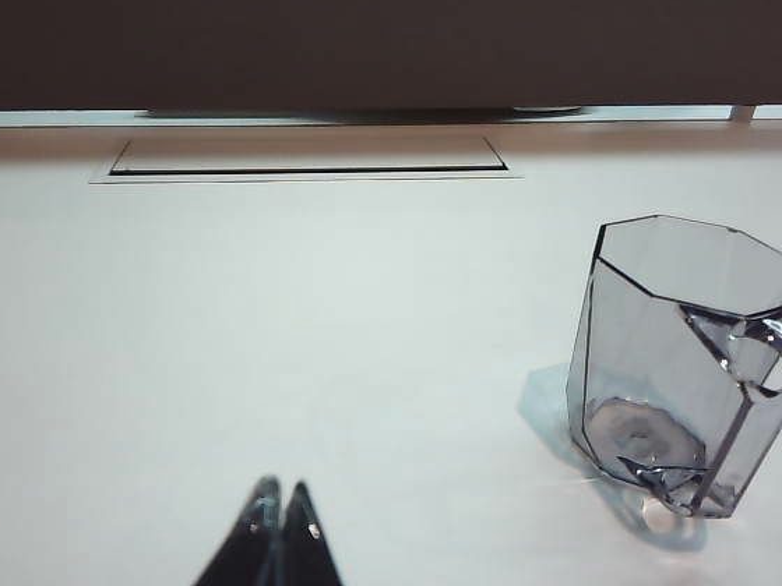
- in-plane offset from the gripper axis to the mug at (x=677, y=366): 13.0 centimetres right / 7.1 centimetres down
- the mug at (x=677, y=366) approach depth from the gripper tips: 12.1 centimetres
